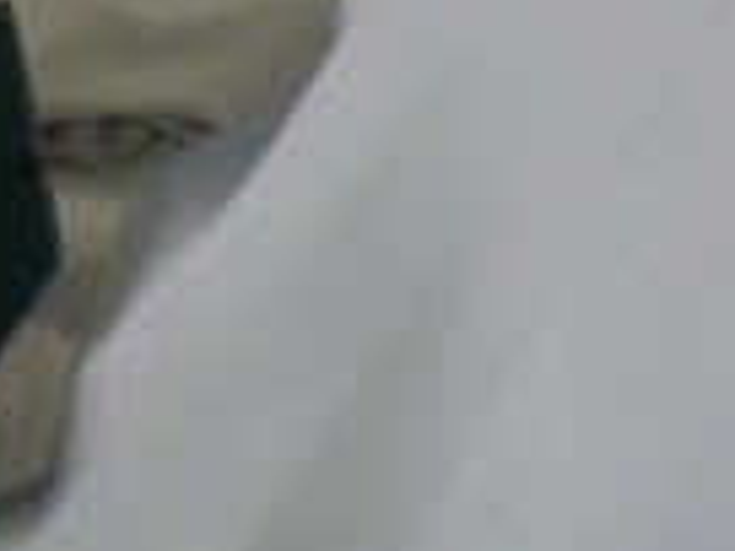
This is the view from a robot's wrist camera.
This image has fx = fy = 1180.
**Quick sanity check: the point at x=224, y=283 more than 400mm out from the camera? True or false?**
False

**Quick one: depth of the point at x=559, y=45? Roughly is fine.**
231mm

**What's the camera depth reading for the point at x=607, y=45? Roughly is fine.**
233mm

